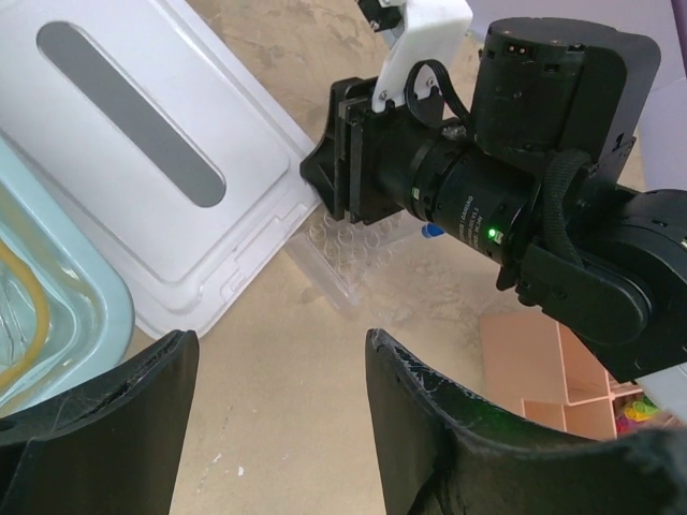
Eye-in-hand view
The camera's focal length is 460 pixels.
(1) Tell me whether the white lid seen at (118, 93) is left or right of the end effector.
Solution: Left.
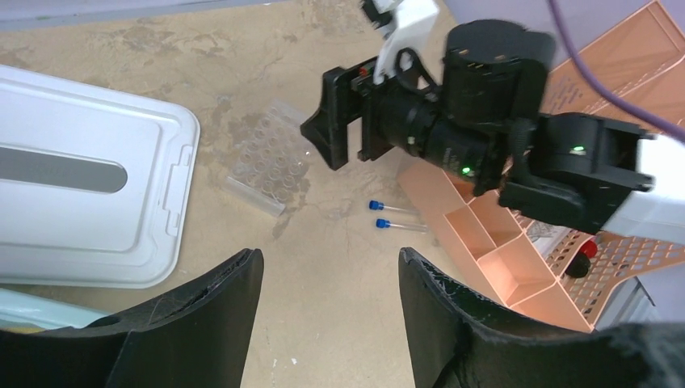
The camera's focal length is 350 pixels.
(2) Tell me whether the white lid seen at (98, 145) is left or right of the end effector.
Solution: Left.
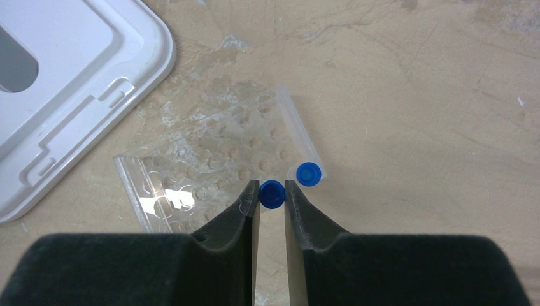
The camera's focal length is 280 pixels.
(3) Tell me whether the white lid is left or right of the end effector.
Solution: Left.
